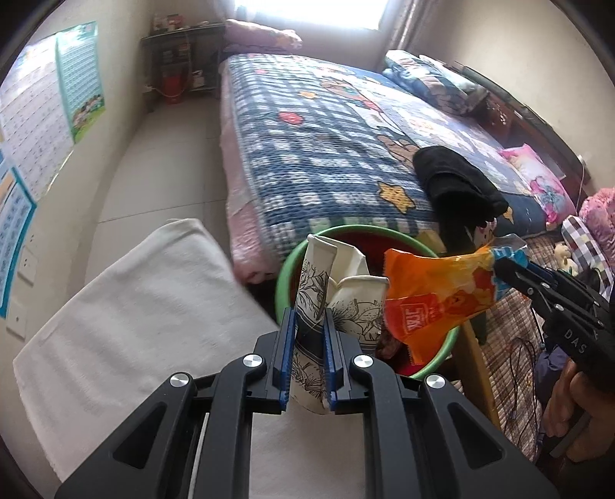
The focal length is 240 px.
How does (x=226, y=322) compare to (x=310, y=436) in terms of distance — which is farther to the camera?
(x=226, y=322)

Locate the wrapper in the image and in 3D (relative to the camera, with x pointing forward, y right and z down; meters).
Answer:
(434, 303), at (0.170, 0.103, 0.036)

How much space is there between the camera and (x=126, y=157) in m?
1.052

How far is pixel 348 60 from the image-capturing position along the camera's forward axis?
178.5cm

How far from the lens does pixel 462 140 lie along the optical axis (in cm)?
96.4

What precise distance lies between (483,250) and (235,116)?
2.262 feet

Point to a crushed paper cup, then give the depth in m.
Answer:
(338,303), 0.116 m

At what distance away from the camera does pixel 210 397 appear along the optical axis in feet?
0.213

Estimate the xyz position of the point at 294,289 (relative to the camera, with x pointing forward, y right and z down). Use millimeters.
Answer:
(296, -17, 39)

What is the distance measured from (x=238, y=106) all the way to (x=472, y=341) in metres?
0.835

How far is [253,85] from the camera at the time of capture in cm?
70.4

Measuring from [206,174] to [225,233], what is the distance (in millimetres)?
418

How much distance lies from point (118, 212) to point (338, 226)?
1.097 metres

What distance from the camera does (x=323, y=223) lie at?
0.371 meters

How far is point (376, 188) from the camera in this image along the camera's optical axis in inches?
18.22

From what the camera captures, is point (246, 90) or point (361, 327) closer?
point (361, 327)

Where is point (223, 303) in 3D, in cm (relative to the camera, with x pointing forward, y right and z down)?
(32.2, -12.2, 6.4)

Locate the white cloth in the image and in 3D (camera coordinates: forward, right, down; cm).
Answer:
(127, 323), at (26.7, -26.8, 9.5)

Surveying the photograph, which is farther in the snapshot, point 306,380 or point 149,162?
point 149,162

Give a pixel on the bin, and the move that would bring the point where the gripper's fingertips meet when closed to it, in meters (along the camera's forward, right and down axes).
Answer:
(285, 276), offset (0.158, -0.028, -0.013)

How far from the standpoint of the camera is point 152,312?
0.942 feet
